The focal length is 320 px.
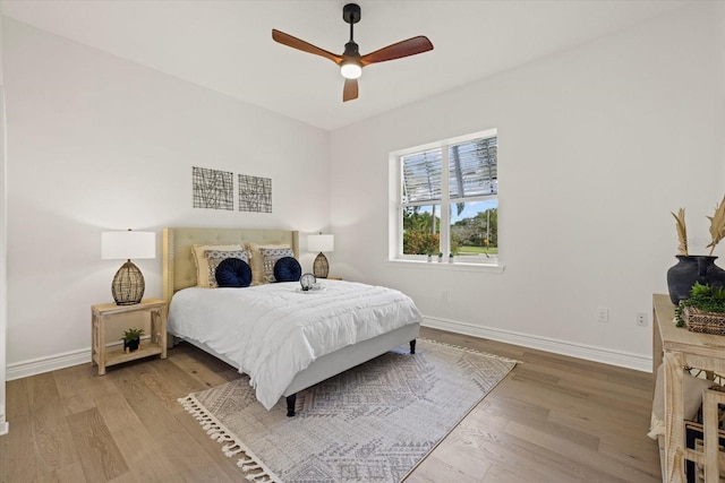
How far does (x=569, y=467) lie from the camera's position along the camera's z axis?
1.55 metres

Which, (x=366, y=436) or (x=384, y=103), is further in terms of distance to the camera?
(x=384, y=103)

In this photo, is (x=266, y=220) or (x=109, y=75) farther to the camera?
(x=266, y=220)

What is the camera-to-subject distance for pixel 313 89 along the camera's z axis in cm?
375

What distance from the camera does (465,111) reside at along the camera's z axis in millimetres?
3662

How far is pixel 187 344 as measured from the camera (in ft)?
11.0

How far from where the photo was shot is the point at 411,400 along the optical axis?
7.19 feet

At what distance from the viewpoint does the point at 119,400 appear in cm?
218

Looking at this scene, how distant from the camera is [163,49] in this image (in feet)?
9.70

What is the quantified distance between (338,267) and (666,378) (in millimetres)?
4125

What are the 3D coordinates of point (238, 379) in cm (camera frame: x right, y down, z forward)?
(-97, 108, 252)

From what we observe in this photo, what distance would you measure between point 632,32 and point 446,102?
168cm

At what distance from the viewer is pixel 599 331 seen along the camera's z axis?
2854mm

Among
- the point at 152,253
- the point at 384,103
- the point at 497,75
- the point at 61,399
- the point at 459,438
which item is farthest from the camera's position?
the point at 384,103

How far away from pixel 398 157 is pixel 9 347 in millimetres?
4300

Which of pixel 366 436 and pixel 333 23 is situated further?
pixel 333 23

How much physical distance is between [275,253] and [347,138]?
2180 mm

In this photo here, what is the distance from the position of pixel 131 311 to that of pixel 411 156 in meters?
3.59

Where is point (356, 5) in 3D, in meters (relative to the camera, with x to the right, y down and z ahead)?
(-0.05, -1.72, 2.35)

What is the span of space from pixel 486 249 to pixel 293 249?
99.3 inches

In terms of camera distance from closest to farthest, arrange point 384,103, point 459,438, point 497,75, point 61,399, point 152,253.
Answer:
point 459,438, point 61,399, point 152,253, point 497,75, point 384,103

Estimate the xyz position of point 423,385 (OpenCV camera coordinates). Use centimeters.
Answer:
(45, 108, 242)

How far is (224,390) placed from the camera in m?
2.33
